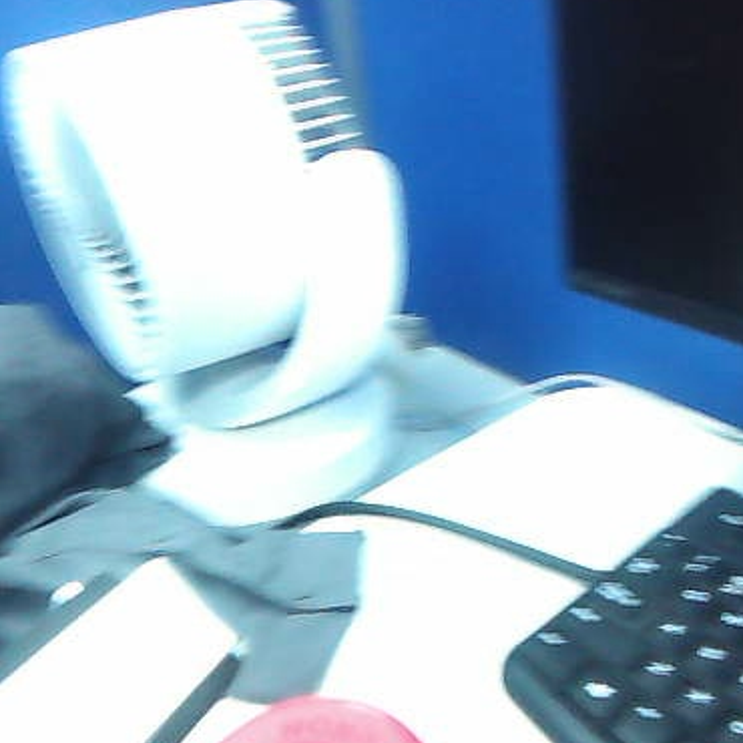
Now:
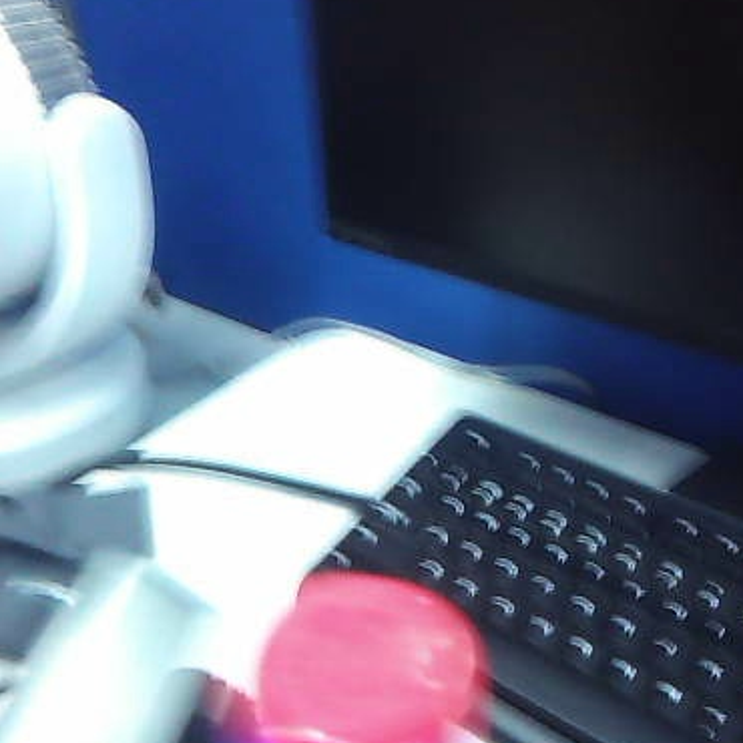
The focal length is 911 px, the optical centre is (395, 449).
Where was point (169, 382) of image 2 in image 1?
[418, 428]
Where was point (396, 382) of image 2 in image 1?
[651, 447]
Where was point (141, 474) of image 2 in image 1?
[365, 523]
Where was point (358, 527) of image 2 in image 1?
[580, 608]
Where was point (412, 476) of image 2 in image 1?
[650, 559]
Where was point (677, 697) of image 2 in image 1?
out of view
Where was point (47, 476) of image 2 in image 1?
[280, 517]
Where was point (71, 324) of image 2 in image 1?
[319, 368]
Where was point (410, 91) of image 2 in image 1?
[672, 125]
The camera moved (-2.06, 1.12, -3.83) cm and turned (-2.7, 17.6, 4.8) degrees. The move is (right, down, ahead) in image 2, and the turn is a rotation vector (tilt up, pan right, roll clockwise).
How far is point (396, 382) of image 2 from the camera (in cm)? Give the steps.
Same point in image 1: (651, 447)
Lens distortion: small
Corrected for the turn = (651, 447) rotated by (2.7, -17.6, -4.8) degrees = (362, 395)
Parallax in x = 362 - 396 = -34 px
Pixels from centre = 362 - 395 = -33 px
Depth = (focal length · move right - pixels from centre · move ahead) / parallax = (911 · (-2.06) - (-33) · (-3.83)) / (-34) = (-1876.66 - 126.39) / (-34) = -2003.05 / (-34) = 58.9 cm
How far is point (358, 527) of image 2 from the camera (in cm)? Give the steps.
Same point in image 1: (580, 608)
Lens distortion: small
Corrected for the turn = (580, 608) rotated by (2.7, -17.6, -4.8) degrees = (308, 558)
Parallax in x = 308 - 358 = -50 px
Pixels from centre = 308 - 395 = -87 px
Depth = (focal length · move right - pixels from centre · move ahead) / parallax = (911 · (-2.06) - (-87) · (-3.83)) / (-50) = (-1876.66 - 333.21) / (-50) = -2209.87 / (-50) = 44.2 cm
